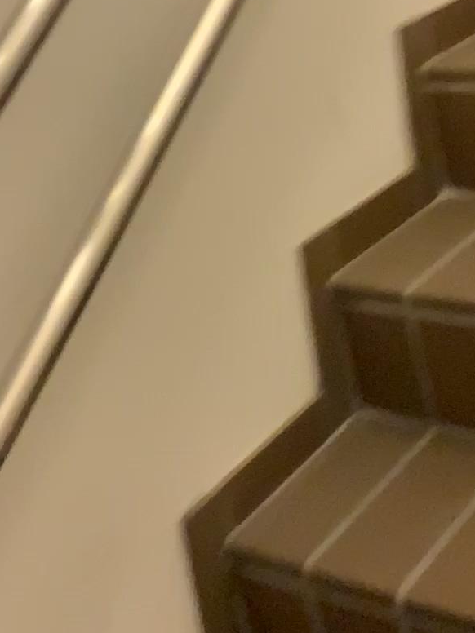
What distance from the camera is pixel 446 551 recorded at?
133 centimetres

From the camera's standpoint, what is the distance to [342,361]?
5.16 ft

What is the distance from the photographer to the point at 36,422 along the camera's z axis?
3.88ft

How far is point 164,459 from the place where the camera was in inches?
53.0

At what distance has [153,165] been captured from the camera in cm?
117

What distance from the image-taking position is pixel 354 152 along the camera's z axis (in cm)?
156

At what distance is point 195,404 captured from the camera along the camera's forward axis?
1.38 metres
